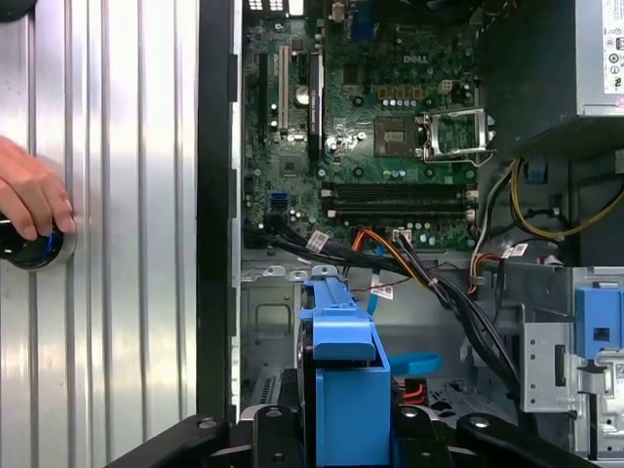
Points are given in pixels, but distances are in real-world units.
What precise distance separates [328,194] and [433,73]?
0.578ft

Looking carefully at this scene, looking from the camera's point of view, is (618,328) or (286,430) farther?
(618,328)

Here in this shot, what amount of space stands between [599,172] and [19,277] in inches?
24.33

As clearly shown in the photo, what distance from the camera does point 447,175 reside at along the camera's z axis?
41.1 centimetres

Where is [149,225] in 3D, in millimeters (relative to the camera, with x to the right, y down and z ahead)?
(-176, -14, 424)

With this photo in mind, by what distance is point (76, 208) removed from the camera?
0.423 metres

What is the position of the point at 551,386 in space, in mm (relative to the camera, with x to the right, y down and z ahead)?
(165, 101, 262)

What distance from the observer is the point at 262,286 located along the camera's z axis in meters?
0.419

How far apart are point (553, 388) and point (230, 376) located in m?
0.219

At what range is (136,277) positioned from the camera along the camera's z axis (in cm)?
42.3

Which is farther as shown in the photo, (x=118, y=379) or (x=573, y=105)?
(x=118, y=379)

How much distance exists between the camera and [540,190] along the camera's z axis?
0.421 meters

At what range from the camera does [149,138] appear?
42.5 centimetres

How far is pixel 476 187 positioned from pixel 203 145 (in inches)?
11.22

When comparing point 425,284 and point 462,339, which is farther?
point 462,339

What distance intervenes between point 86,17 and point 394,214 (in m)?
0.404

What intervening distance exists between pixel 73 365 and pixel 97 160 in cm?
22.7

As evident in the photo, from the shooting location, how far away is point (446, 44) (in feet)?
1.356

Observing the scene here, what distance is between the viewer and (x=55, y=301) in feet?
1.378

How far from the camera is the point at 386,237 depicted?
1.280ft

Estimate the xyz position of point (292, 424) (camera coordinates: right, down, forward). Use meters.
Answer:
(-0.004, 0.050, 0.102)

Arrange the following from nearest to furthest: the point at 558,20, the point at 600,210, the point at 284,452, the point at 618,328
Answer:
the point at 284,452 → the point at 618,328 → the point at 558,20 → the point at 600,210

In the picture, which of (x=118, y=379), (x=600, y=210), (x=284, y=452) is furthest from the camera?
(x=118, y=379)
